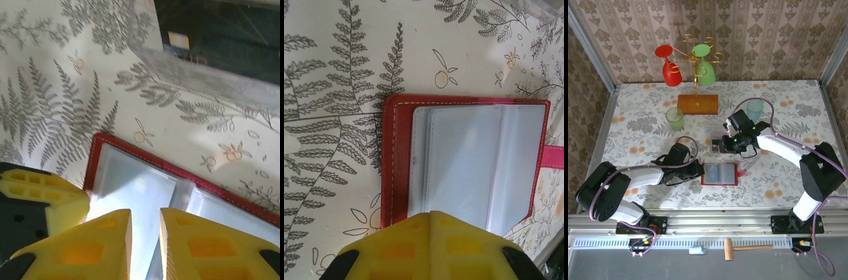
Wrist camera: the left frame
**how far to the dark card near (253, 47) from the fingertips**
84 mm.

